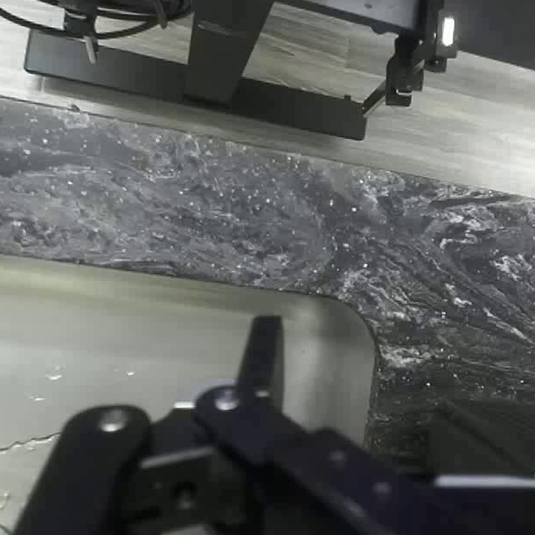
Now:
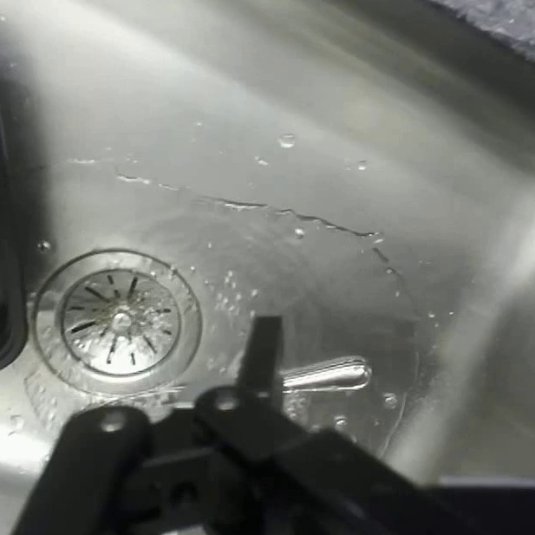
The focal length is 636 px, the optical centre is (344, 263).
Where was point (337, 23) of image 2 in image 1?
[59, 270]
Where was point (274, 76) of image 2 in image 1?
[25, 326]
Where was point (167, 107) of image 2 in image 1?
out of view
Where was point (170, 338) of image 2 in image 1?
out of view
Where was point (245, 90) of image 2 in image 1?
[3, 346]
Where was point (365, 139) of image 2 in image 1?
[124, 349]
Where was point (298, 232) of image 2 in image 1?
hidden
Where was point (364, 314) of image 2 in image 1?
hidden
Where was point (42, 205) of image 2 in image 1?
out of view
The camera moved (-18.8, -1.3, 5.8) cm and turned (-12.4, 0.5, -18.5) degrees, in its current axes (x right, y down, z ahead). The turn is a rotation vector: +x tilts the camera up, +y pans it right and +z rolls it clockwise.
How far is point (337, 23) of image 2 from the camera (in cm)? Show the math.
Match in image 1: (59, 270)
Lens distortion: small
Without the rotation = (59, 270) rotated by (12.4, -0.5, 18.5) degrees = (77, 36)
Disparity in x = 77 - 337 = -260 px
Pixels from centre = 77 - 344 = -267 px
Depth = (focal length * move right - pixels from centre * move ahead) / disparity = (636 * (-18.8) - (-267) * 5.8) / (-260) = (-11956.8 - (-1548.6)) / (-260) = -10408.2 / (-260) = 40.0 cm
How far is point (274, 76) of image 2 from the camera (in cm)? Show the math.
Match in image 1: (25, 326)
Lens distortion: small
Without the rotation = (25, 326) rotated by (12.4, -0.5, 18.5) degrees = (31, 82)
Disparity in x = 31 - 274 = -243 px
Pixels from centre = 31 - 344 = -313 px
Depth = (focal length * move right - pixels from centre * move ahead) / disparity = (636 * (-18.8) - (-313) * 5.8) / (-243) = (-11956.8 - (-1815.4)) / (-243) = -10141.4 / (-243) = 41.7 cm
